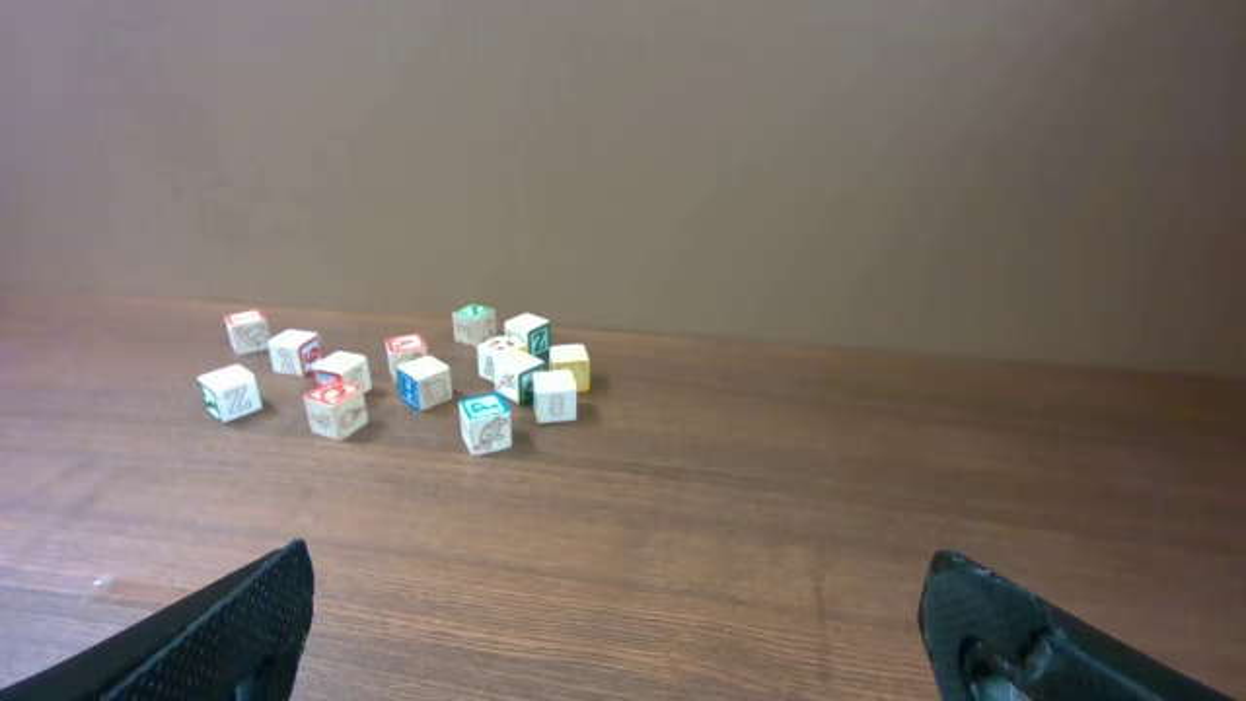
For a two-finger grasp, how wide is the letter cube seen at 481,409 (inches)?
~1.2in
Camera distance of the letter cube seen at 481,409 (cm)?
~43.4cm
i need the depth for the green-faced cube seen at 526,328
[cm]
~55.4cm
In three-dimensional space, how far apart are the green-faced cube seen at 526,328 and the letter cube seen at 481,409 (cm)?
~13.6cm
